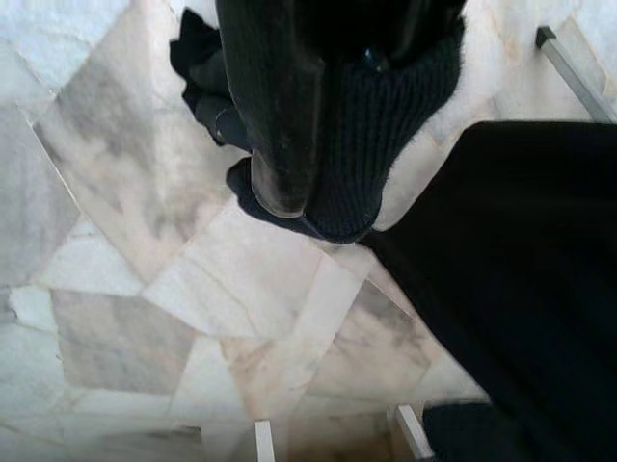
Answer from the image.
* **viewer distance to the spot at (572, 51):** 28.6 inches.
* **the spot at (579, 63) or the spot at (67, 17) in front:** The spot at (67, 17).
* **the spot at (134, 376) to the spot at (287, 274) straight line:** 15.9 inches.
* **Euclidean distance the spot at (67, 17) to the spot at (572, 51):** 33.7 inches.
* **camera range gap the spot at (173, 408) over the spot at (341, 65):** 31.9 inches.
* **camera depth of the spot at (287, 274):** 32.0 inches.
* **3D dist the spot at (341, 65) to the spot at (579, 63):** 34.7 inches.
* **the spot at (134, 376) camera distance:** 32.9 inches.
